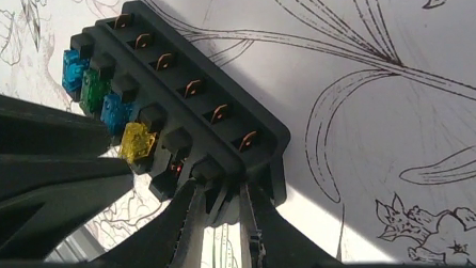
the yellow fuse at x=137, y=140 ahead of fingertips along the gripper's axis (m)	0.017
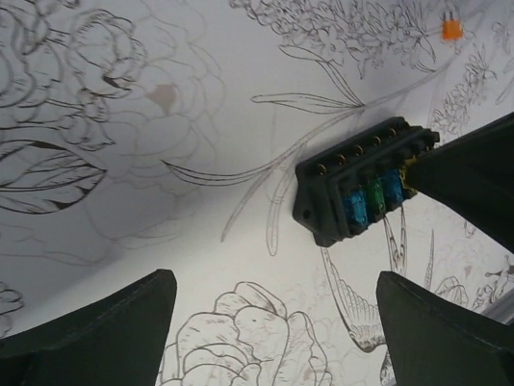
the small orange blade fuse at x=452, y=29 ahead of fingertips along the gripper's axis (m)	0.212
